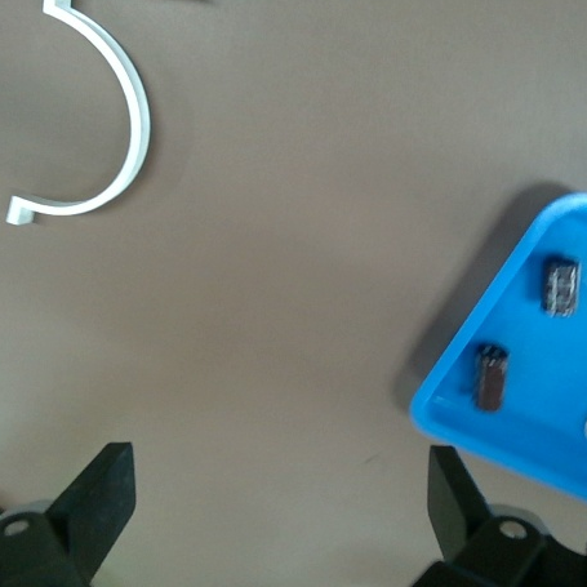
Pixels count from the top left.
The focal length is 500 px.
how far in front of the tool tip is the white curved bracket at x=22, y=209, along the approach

roughly 27.0 centimeters

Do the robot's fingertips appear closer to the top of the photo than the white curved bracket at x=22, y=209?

no

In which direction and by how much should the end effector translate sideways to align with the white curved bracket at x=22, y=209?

left 23.8 centimeters

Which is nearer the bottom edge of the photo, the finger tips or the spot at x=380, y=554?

the spot at x=380, y=554

